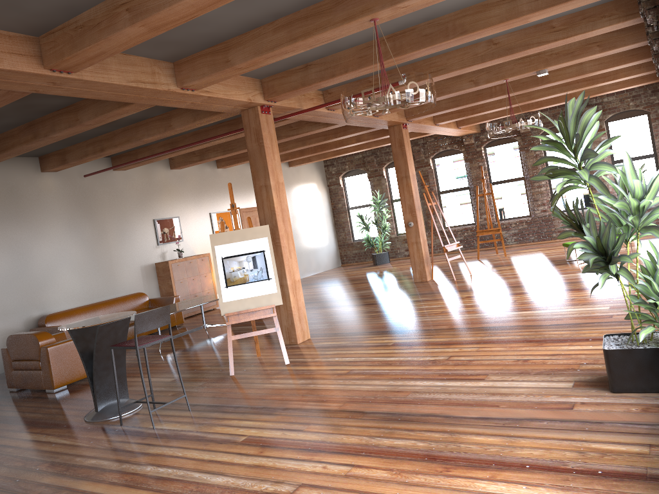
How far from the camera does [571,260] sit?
1049cm

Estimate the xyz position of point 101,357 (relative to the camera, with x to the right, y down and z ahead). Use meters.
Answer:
(-2.18, 1.31, 5.44)

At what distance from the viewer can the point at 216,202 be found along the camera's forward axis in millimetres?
13359

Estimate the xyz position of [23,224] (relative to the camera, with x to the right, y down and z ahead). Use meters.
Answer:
(-5.05, 0.07, 9.42)

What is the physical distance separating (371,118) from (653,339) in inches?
113

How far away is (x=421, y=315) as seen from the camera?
778cm

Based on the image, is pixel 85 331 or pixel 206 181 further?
pixel 206 181

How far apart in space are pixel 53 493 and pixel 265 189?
167 inches

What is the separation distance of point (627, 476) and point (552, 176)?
74.4 inches

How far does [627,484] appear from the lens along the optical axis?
9.12ft

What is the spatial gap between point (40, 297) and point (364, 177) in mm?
9994

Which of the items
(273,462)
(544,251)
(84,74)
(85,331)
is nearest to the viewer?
(273,462)

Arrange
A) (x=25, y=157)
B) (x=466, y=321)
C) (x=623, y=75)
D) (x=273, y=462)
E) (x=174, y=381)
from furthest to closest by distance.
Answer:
(x=623, y=75) → (x=25, y=157) → (x=466, y=321) → (x=174, y=381) → (x=273, y=462)

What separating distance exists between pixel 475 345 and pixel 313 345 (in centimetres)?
213

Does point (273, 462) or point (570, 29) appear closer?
point (273, 462)

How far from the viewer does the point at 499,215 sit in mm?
15141

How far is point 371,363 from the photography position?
5.78 metres

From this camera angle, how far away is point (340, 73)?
21.6 ft

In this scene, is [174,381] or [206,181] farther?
[206,181]

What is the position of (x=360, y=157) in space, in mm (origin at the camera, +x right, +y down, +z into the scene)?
(926, -1863, 16920)

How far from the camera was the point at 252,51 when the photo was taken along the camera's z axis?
539cm

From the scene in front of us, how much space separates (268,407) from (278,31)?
335 centimetres

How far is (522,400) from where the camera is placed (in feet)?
13.4
